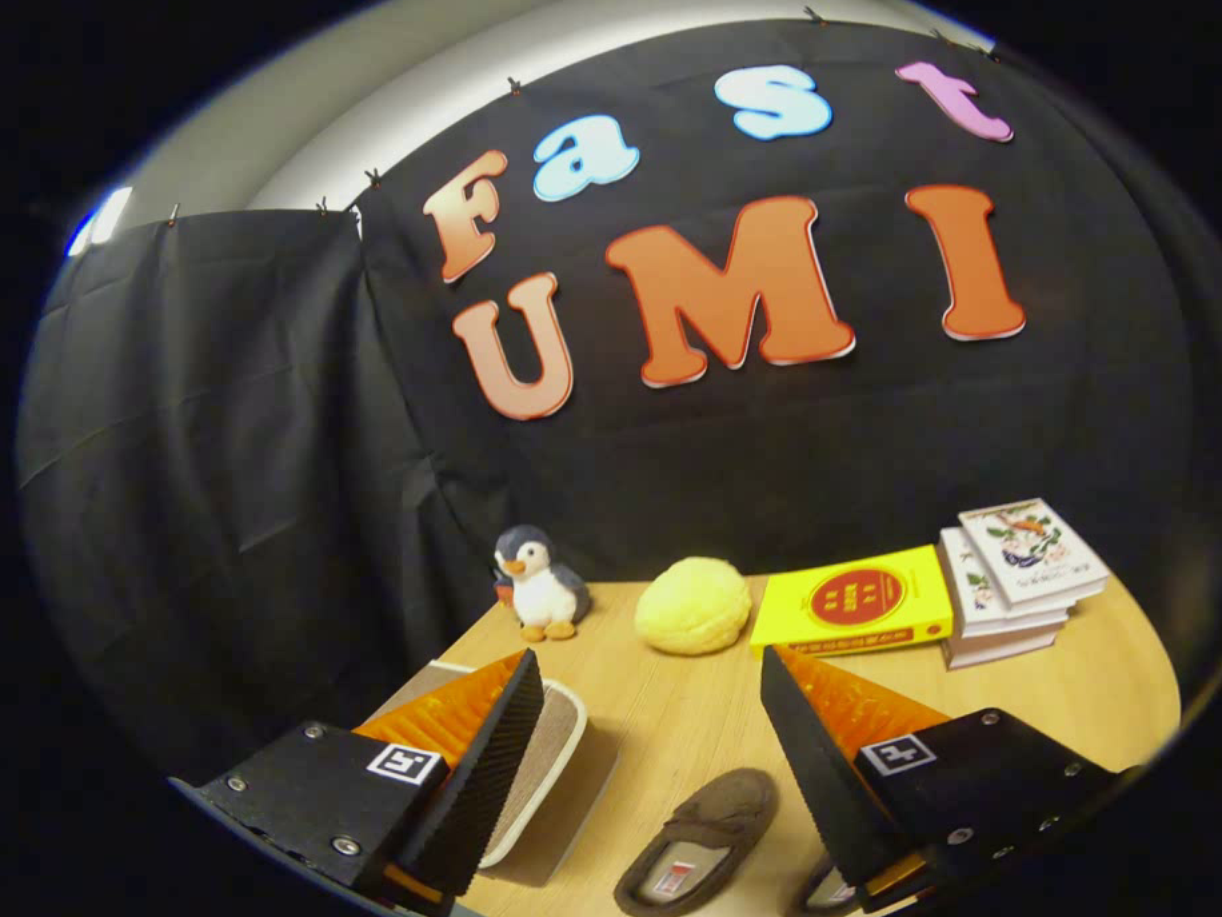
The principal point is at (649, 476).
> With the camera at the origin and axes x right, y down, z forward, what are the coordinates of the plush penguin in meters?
(-0.162, 0.225, 0.693)
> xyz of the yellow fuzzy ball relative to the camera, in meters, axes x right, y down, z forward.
(0.060, 0.193, 0.556)
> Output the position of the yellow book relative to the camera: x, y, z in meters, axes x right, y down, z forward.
(0.277, 0.181, 0.474)
